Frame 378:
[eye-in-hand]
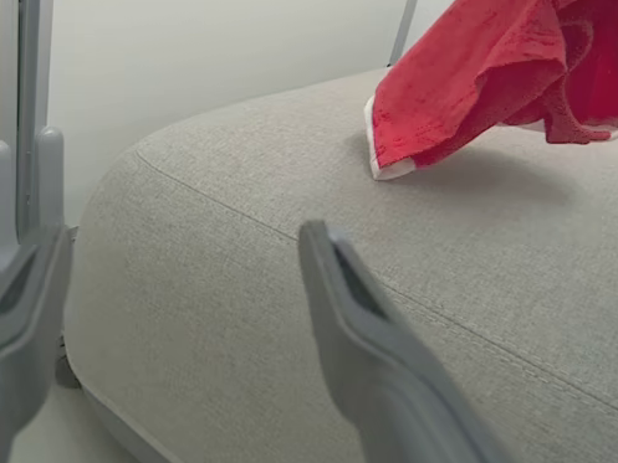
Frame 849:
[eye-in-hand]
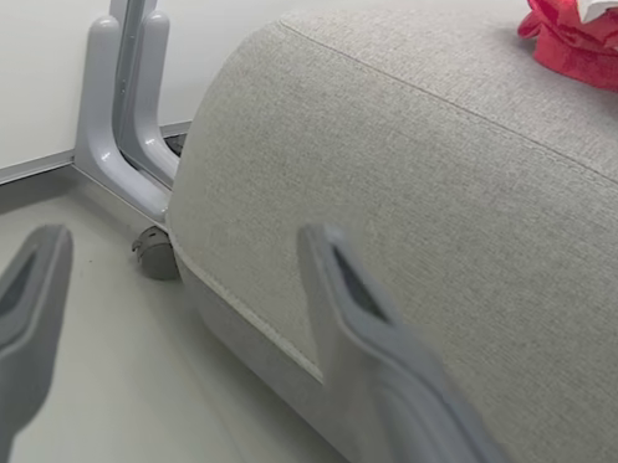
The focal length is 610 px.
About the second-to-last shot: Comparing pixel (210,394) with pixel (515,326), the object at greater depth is pixel (210,394).
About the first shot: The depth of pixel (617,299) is 37.2 centimetres.
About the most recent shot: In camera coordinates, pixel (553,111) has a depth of 37.5 centimetres.
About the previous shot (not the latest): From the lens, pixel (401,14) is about 142.9 centimetres away.
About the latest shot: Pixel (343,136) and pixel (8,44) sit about 35.7 centimetres from each other.
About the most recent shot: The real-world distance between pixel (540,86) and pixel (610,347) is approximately 15.7 centimetres.
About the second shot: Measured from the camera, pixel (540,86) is 39.0 centimetres away.
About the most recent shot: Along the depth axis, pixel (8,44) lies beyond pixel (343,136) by 13.4 centimetres.
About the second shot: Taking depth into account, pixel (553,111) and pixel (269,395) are 36.2 centimetres apart.
